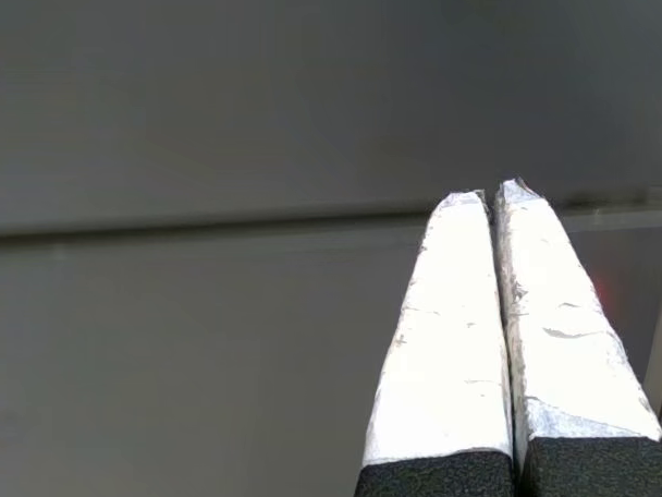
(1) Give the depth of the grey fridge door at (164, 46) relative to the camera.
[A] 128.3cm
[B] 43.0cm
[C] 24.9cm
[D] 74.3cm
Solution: C
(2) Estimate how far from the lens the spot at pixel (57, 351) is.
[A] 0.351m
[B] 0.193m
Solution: A
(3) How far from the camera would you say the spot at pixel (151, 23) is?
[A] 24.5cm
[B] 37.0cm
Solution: A
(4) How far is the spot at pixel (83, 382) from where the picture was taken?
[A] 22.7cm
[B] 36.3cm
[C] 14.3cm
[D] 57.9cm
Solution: B
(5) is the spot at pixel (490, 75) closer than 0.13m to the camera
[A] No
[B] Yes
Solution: A
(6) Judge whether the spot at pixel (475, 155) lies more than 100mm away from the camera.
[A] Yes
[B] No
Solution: A
